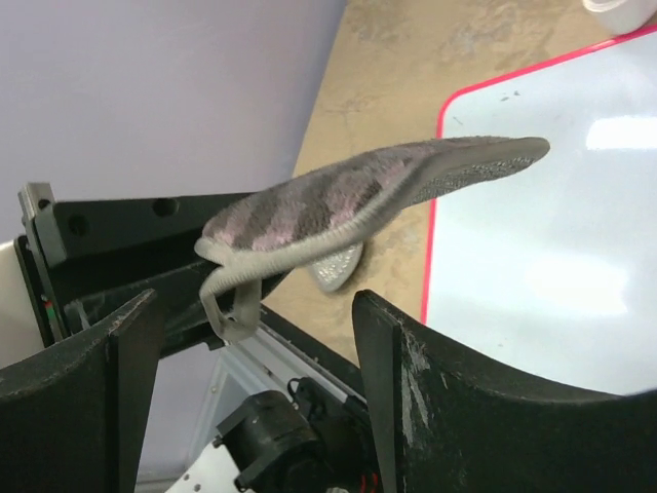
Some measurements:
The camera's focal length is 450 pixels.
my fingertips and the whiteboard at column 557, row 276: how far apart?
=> approx. 11.8 in
